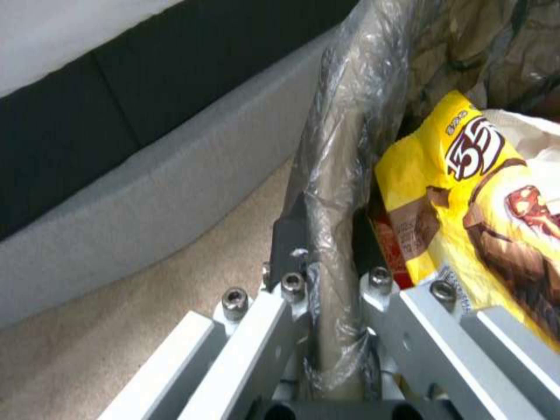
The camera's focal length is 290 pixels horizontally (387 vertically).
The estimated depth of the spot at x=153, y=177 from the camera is 43 cm.
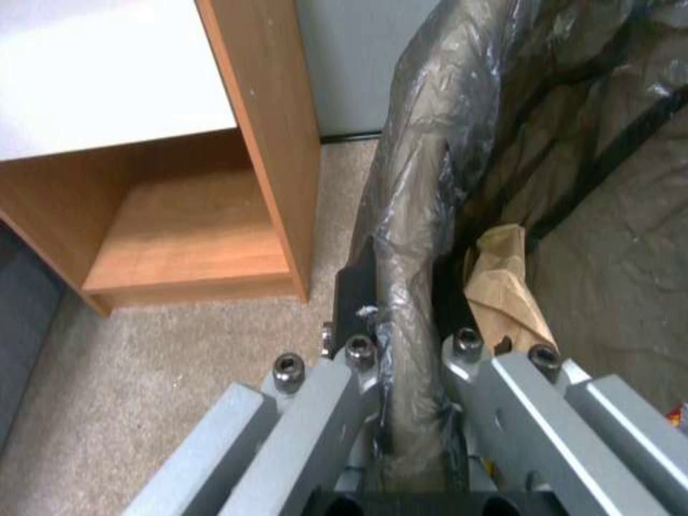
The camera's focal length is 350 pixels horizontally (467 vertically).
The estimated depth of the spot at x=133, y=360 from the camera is 57 cm.
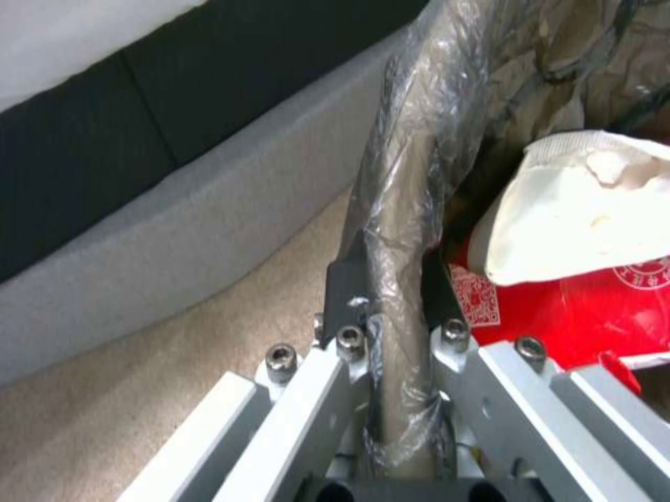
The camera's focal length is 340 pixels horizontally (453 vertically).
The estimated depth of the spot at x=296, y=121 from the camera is 47 cm.
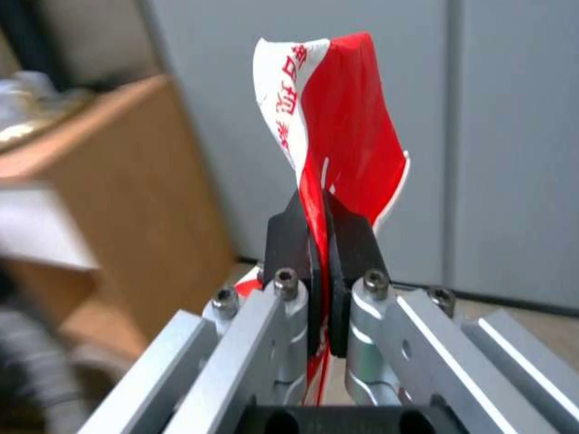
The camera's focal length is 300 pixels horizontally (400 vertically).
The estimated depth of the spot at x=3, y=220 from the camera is 58 cm.
